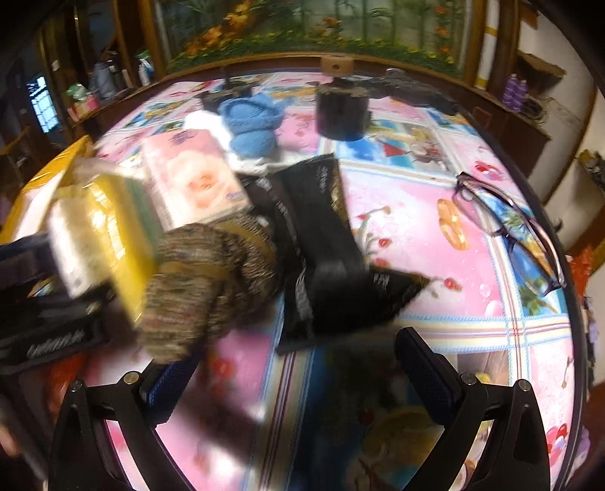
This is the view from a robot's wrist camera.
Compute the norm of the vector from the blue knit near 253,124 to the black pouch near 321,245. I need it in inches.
4.2 in
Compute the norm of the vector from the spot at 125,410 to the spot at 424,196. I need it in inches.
9.0 in
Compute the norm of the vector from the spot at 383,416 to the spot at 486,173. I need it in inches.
11.0 in
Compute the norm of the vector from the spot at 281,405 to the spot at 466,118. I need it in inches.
20.5 in
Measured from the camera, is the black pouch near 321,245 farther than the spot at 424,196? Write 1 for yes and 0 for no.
0
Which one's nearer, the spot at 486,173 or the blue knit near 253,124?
The blue knit near 253,124
